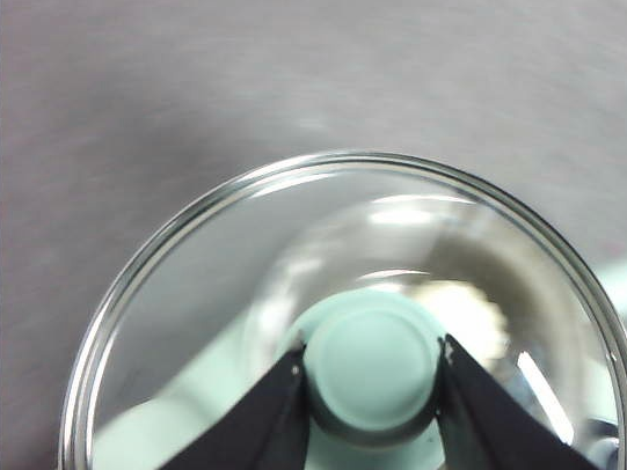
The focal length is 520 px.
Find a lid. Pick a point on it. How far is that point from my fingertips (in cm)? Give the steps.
Where the fingertips would meet: pixel (378, 356), depth ~ 12.3 cm
Lid: pixel (428, 251), depth ~ 18.7 cm
Ahead = object depth - fingertip depth = 18.7 - 12.3 = 6.4 cm
Right of the fingertips ~ 1.8 cm
Down from the fingertips ~ -2.2 cm
Straight-line distance = sqrt(ahead**2 + right**2 + down**2) = sqrt(6.4**2 + 1.8**2 + (-2.2)**2) = 7.0 cm
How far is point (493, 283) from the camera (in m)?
0.183
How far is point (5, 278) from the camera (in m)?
0.366
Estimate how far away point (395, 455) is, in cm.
10.8
